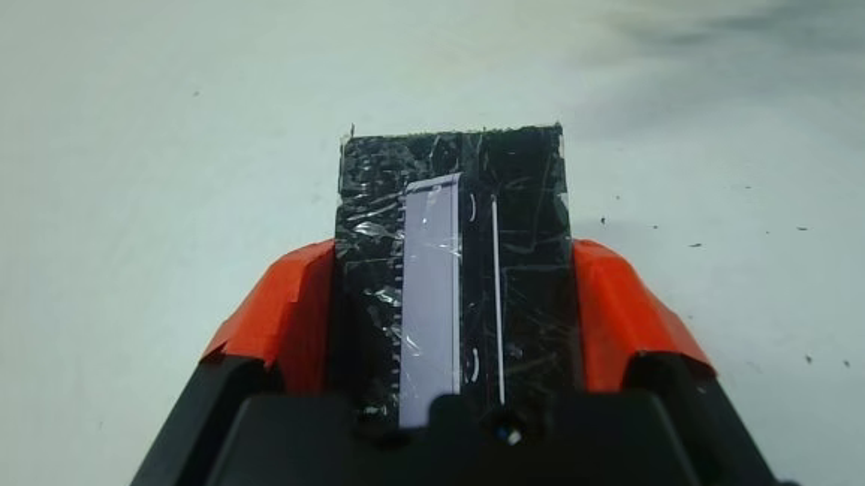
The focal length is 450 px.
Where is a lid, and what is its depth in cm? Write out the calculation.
Location: (451, 220)
Opposite edges: (334, 284), (573, 270)
Apparent size = sqrt((573 - 334)**2 + (284 - 270)**2) = 239 px
Real size ~ 5.9 cm
Distance = focal length * real size / apparent size = 450 * 5.9 / 239 = 11.1 cm
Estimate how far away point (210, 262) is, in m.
0.20
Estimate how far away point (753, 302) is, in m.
0.15
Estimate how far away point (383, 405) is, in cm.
10.1
